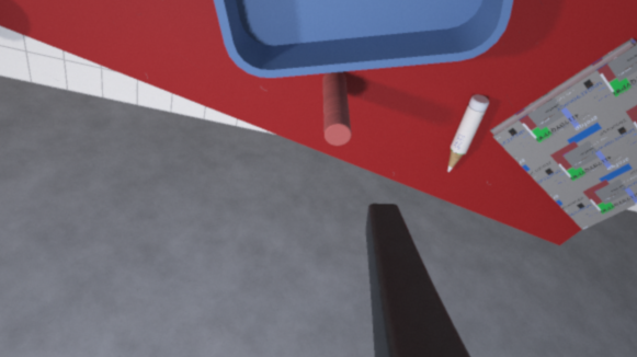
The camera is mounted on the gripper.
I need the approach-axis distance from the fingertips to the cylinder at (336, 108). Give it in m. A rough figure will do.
0.23 m

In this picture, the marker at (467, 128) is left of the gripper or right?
right

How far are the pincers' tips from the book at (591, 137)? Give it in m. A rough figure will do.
0.45 m

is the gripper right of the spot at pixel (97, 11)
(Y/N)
Y

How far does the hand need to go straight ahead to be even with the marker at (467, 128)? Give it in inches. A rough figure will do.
11 in

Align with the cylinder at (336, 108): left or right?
right

